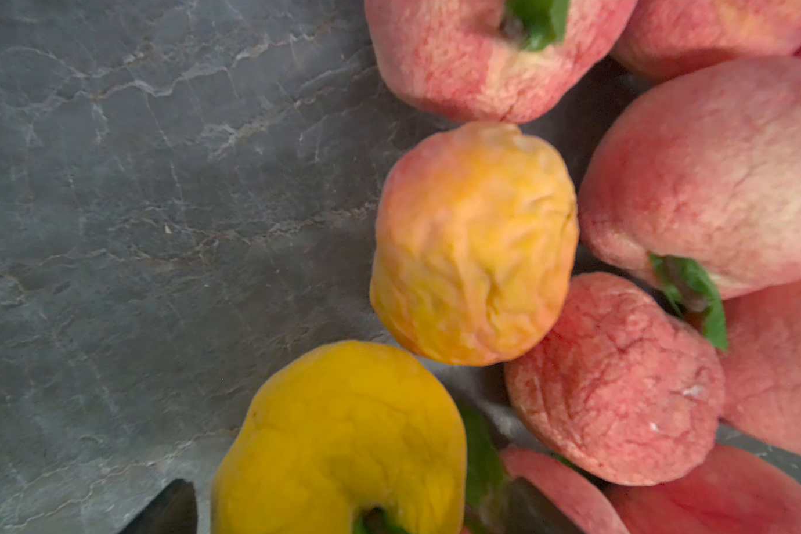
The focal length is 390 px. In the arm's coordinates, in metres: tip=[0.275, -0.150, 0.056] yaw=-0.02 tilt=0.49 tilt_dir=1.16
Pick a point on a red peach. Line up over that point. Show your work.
Red peach: pixel (731, 175)
Where the gripper would land: (346, 494)
Offset right in the image ≈ 0.098 m
Offset up in the image ≈ 0.073 m
Image right, in the arm's axes = (cos(yaw), sin(yaw)) = (cos(-0.02), sin(-0.02)) = (1.000, -0.020)
Image up, in the arm's axes = (-sin(yaw), cos(yaw)) = (0.020, 1.000)
Move = offset right × image right + offset up × image up = 0.098 × (1.000, -0.020) + 0.073 × (0.020, 1.000) = (0.099, 0.071) m
Target = tip + move = (0.275, -0.150) + (0.099, 0.071) = (0.374, -0.079) m
Length of the move = √(0.099² + 0.071²) = 0.122 m
Lined up already (within 0.02 m)? 0.122 ≥ 0.02, so no
